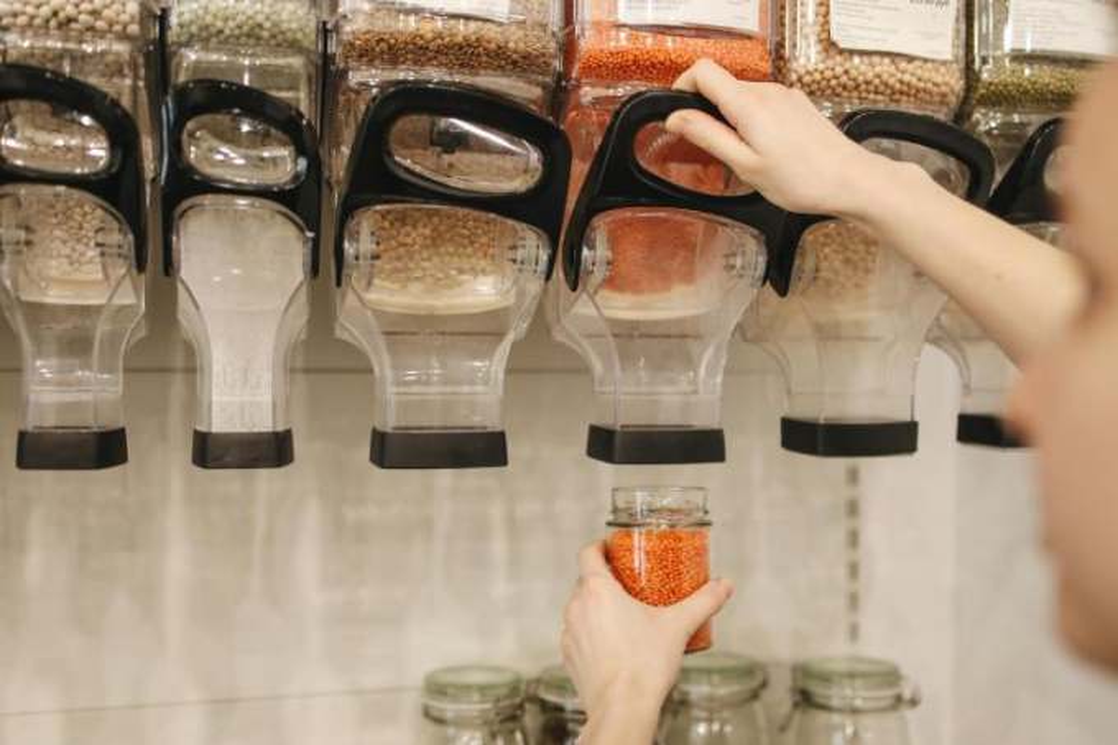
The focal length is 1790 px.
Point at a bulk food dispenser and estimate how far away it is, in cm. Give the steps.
Position in the image: (239, 259)
Endpoints: (235, 84), (249, 466)
Apparent span = √((249 - 235)² + (466 - 84)²) = 382 px
Physical span ≈ 24.9 cm
Distance from the camera = focal length × physical span / apparent span = 1790 × 24.9 / 382 = 116.7 cm
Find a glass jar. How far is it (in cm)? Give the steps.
Position in the image: (661, 546)
Endpoints: (643, 487), (692, 652)
Apparent span = √((692 - 643)² + (652 - 487)²) = 172 px
Physical span ≈ 12.4 cm
Distance from the camera = focal length × physical span / apparent span = 1790 × 12.4 / 172 = 129.0 cm
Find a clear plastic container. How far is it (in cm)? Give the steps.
Position in the image: (448, 262)
Endpoints: (428, 466), (461, 87)
Apparent span = √((461 - 428)² + (466 - 87)²) = 380 px
Physical span ≈ 25.4 cm
Distance from the camera = focal length × physical span / apparent span = 1790 × 25.4 / 380 = 119.6 cm
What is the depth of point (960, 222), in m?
1.143
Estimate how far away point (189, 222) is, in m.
1.160
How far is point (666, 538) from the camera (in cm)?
128.5
